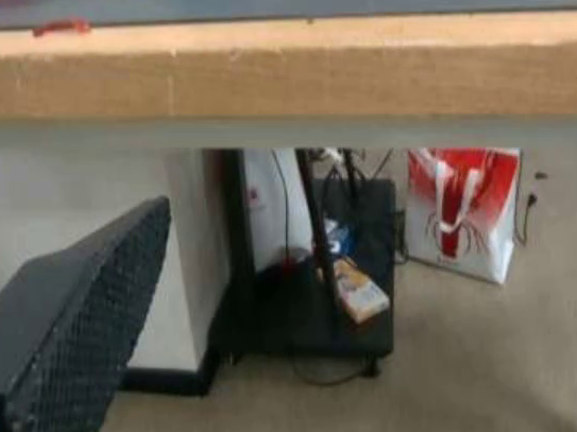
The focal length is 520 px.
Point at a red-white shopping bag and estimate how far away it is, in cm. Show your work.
Position in the image: (459, 214)
Edges: (406, 208), (514, 217)
Size in the image = sqrt((514 - 406)^2 + (217 - 208)^2) = 108 px
Physical size ≈ 27.7 cm
Distance from the camera = focal length * physical size / size in the image = 520 * 27.7 / 108 = 133.4 cm
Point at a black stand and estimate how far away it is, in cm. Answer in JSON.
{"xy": [282, 310], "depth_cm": 117.2}
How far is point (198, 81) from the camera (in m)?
0.175
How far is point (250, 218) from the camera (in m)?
1.151
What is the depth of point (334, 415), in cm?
103.7
